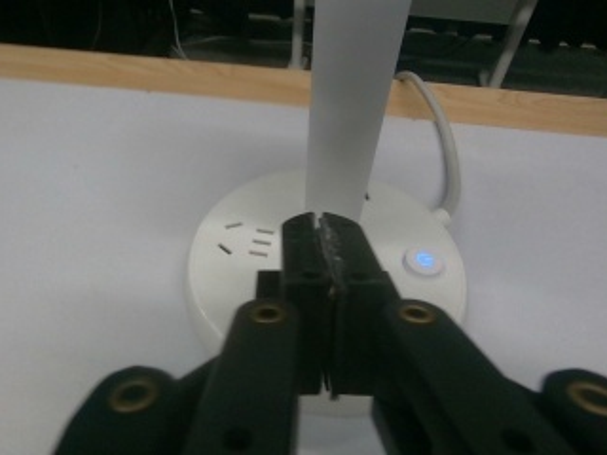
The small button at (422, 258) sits 17.5cm from the camera.
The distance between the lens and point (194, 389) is 6.2cm.
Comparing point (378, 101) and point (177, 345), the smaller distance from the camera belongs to point (378, 101).
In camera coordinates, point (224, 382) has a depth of 5.6cm.
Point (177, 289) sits 19.2cm from the camera.
